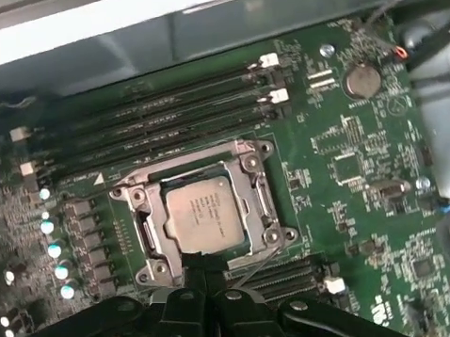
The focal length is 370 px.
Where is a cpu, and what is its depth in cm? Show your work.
Position in the image: (202, 212)
Edges: (164, 227), (237, 208)
Apparent size = sqrt((237 - 164)**2 + (227 - 208)**2) = 75 px
Actual size ~ 4.5 cm
Distance = focal length * actual size / apparent size = 370 * 4.5 / 75 = 22.2 cm
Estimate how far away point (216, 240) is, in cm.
22.3
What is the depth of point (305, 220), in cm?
23.0
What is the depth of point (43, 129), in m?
0.226
